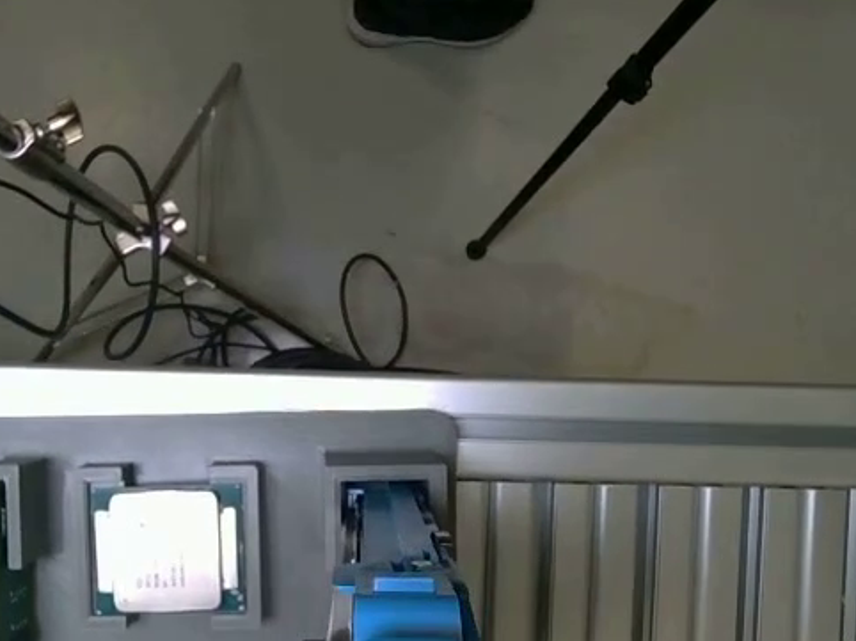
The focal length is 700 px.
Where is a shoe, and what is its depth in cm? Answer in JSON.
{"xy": [380, 23], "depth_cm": 108.7}
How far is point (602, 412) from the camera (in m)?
0.262
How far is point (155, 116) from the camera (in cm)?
108.5
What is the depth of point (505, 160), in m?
1.095
